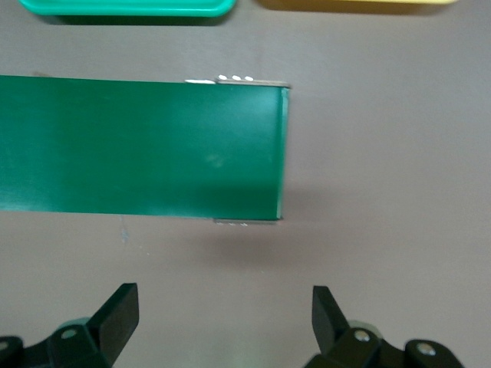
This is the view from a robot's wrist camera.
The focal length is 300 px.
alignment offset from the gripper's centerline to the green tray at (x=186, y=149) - Left: 5 centimetres, up: 8 centimetres
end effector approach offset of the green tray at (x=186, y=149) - 17 centimetres
